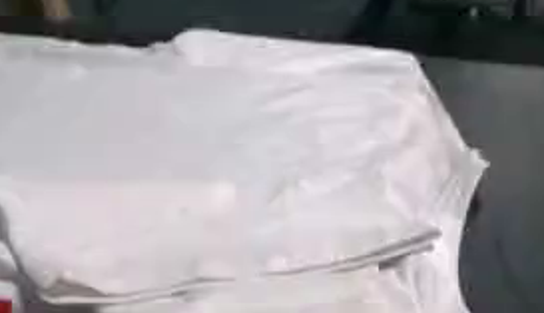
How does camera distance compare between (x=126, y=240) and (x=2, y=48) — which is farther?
(x=2, y=48)

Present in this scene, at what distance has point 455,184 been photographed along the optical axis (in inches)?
13.82

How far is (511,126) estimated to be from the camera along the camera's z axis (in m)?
0.441

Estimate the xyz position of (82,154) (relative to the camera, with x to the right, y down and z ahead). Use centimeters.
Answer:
(-10.6, 0.0, 37.5)

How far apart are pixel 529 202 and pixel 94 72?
325mm

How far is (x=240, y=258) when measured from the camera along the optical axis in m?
0.270

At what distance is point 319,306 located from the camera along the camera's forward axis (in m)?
0.244

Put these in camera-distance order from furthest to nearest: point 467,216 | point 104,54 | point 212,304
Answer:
1. point 104,54
2. point 467,216
3. point 212,304

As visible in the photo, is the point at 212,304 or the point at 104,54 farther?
the point at 104,54

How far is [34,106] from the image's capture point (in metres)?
0.445

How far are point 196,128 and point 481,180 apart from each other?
0.173 metres

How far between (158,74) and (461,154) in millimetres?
233

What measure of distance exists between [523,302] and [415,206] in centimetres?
6.9

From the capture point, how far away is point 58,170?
0.357 metres

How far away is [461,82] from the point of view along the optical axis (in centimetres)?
51.8

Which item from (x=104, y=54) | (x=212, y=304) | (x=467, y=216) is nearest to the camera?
(x=212, y=304)

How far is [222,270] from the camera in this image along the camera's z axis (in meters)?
0.264

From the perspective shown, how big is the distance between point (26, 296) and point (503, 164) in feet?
0.911

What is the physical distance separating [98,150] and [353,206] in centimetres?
16.1

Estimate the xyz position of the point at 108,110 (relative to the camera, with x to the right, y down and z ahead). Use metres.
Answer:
(-0.106, -0.029, 0.437)

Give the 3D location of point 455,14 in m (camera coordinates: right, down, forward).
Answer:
(0.440, -0.333, 1.576)

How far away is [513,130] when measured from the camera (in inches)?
17.10
